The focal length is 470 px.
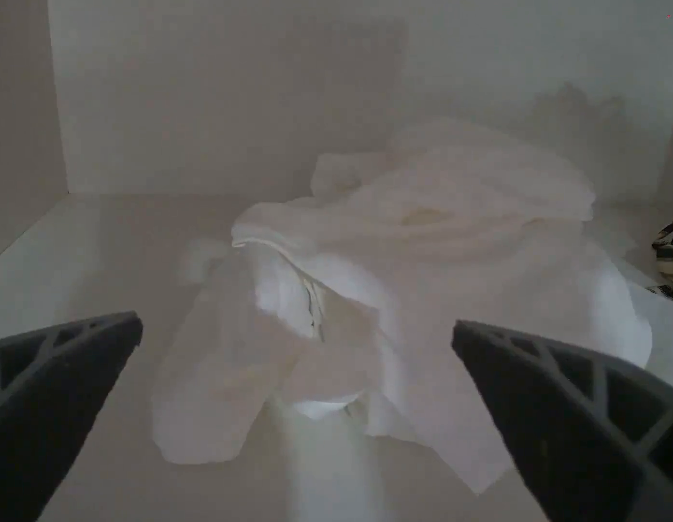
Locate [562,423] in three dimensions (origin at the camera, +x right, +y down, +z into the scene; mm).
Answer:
(38, 27, 79)

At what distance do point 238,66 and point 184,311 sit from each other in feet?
1.171

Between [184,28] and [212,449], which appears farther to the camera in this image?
[184,28]

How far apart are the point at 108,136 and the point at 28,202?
0.149 m

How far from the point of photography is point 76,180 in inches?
25.61

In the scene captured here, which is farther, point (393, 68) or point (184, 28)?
point (393, 68)

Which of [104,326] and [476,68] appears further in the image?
[476,68]

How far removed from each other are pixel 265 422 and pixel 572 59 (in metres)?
0.655

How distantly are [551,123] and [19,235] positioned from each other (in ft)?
2.488

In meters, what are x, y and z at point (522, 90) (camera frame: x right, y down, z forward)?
(0.279, -0.245, 0.670)

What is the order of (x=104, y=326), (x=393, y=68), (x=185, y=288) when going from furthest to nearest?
(x=393, y=68), (x=185, y=288), (x=104, y=326)

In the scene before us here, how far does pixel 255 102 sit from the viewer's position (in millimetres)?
630

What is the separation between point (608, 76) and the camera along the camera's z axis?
2.214ft

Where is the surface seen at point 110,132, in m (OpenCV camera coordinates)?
(-0.322, -0.177, 0.624)

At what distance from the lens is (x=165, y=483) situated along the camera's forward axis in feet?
0.905

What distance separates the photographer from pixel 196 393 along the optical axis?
0.909ft

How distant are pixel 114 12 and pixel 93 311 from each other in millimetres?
403

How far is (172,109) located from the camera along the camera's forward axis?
2.035 feet

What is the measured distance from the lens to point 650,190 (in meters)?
0.782

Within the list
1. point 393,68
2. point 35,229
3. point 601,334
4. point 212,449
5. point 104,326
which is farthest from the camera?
point 393,68

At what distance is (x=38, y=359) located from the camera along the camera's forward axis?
7.8 cm

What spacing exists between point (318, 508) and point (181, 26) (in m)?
0.570

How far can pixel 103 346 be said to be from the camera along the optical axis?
0.306ft
